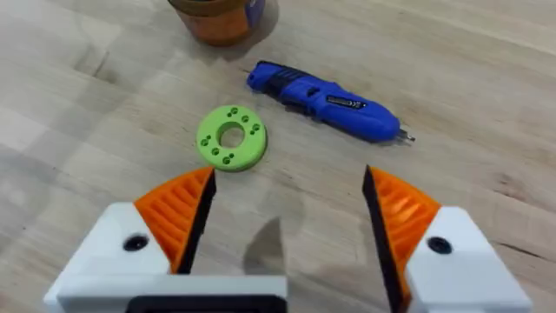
**Question:** what depth is the surface at (81,47) at
No need to be exact.
**Answer:** 17 inches.

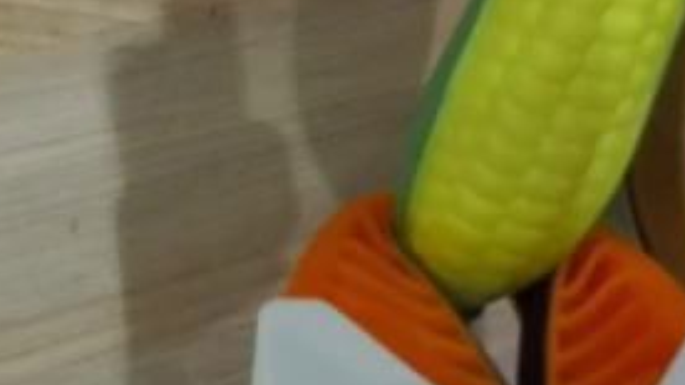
**Question:** what depth is the surface at (179,204) at
No need to be exact.
**Answer:** 9 inches.

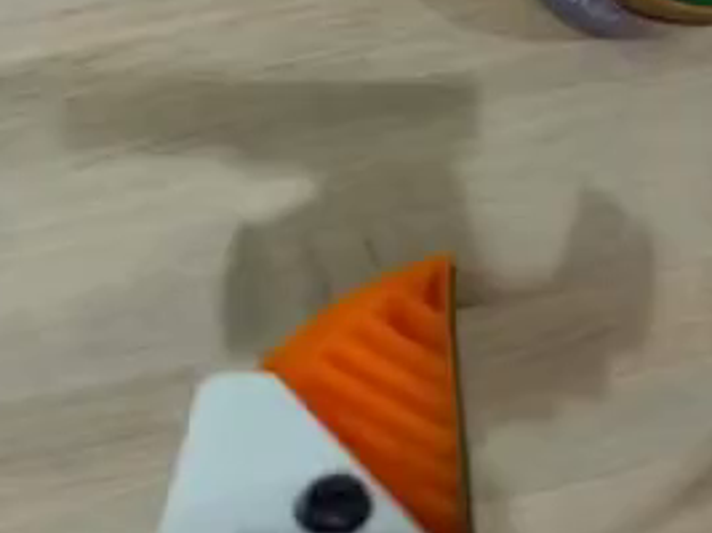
**Question:** what depth is the surface at (553,243) at
No need to be exact.
**Answer:** 17 inches.

